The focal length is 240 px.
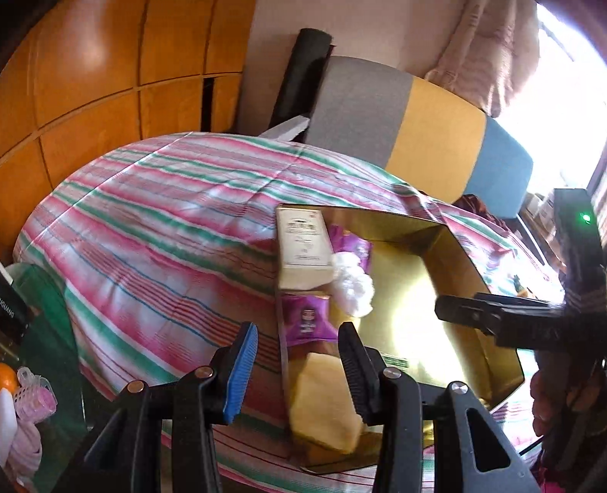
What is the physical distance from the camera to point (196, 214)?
319mm

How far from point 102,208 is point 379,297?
1.490 ft

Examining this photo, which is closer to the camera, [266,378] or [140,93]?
[266,378]

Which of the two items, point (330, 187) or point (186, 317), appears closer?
point (186, 317)

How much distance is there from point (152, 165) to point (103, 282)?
0.318 metres

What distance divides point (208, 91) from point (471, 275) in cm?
117.4

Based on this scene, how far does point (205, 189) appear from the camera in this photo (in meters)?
0.371

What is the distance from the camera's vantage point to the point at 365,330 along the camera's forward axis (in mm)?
232

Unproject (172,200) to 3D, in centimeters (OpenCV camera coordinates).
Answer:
(-21.0, -7.7, 33.4)

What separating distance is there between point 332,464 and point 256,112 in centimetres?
145.5

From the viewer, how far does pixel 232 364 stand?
0.074 m

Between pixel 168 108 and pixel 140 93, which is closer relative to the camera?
pixel 140 93

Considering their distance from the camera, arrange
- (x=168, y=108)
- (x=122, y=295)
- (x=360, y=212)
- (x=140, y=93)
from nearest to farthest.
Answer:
(x=122, y=295) → (x=360, y=212) → (x=140, y=93) → (x=168, y=108)

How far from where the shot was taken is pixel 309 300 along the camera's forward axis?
205 mm

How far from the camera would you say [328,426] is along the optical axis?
126mm

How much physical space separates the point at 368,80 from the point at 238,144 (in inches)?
27.19

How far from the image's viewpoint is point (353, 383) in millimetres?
74

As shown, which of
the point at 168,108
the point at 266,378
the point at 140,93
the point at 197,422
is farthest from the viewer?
the point at 168,108

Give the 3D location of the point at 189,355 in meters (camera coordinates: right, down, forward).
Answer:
(-0.102, 0.095, 0.176)

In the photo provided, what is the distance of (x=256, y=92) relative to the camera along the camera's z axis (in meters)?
1.117

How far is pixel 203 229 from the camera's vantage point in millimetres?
299

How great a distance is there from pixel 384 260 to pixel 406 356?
5.48 inches

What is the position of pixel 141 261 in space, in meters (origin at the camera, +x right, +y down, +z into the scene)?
(-0.198, 0.014, 0.239)
